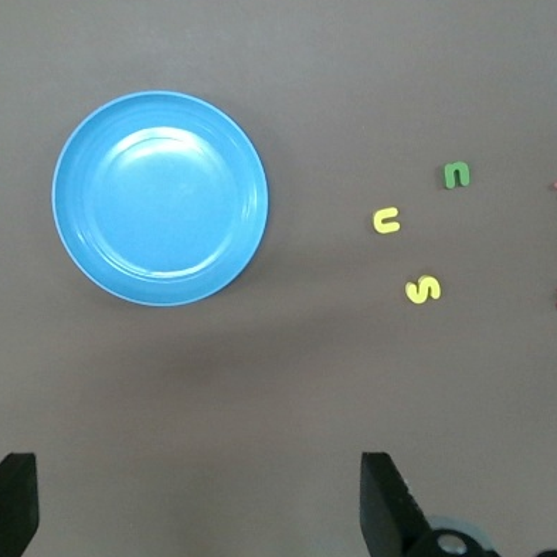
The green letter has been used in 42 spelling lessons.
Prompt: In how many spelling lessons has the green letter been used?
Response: The green letter has been used in 42 spelling lessons.

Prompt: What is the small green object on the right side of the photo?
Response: It is a small letter shaped like a lowercase n.

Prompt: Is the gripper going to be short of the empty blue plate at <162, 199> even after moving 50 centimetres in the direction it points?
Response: No.

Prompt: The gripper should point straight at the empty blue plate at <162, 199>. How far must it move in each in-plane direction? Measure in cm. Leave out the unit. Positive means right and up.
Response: (-5.9, +8.6)

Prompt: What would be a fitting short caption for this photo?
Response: Blue plate and small colorful letters

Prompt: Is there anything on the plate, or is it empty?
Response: The plate is empty.

